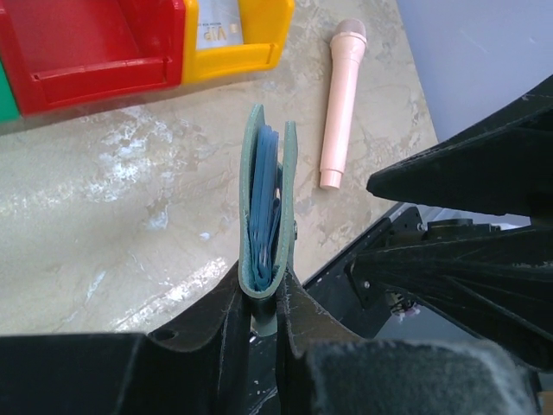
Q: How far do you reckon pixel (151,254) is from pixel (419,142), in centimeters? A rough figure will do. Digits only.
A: 51
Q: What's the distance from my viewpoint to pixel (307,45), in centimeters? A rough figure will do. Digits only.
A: 44
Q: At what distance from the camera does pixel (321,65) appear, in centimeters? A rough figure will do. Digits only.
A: 46
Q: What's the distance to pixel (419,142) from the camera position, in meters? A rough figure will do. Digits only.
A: 0.61
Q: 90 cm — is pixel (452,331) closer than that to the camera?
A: Yes.
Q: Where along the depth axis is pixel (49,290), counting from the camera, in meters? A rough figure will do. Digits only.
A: 0.24
